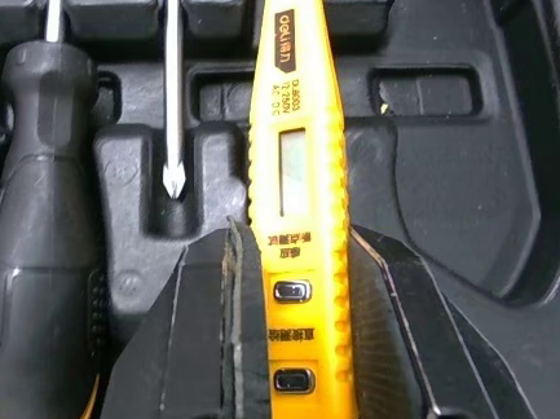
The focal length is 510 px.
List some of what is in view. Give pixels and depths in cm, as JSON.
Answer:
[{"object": "seated screwdriver", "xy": [34, 286], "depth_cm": 9.4}, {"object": "yellow tester pen", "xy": [294, 154], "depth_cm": 9.6}]

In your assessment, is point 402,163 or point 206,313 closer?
point 206,313

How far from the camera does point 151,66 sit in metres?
0.121

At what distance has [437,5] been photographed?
130 millimetres

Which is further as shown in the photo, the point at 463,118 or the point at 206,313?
the point at 463,118

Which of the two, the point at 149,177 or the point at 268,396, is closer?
the point at 268,396

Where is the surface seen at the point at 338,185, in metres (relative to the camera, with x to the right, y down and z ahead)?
(0.011, -0.004, 0.094)

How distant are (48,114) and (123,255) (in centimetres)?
3.4

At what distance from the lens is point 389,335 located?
6.8cm

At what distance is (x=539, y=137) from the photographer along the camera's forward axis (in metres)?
0.121

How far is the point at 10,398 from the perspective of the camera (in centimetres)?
8.7

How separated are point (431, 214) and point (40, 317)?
0.276ft

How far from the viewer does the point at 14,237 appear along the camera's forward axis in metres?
0.096

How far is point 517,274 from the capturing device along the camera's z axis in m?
0.115

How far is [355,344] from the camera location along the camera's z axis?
85 millimetres

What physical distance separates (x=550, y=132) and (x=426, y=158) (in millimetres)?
29

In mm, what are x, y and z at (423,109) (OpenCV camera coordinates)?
(35, -25, 125)

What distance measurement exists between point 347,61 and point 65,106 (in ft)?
0.220
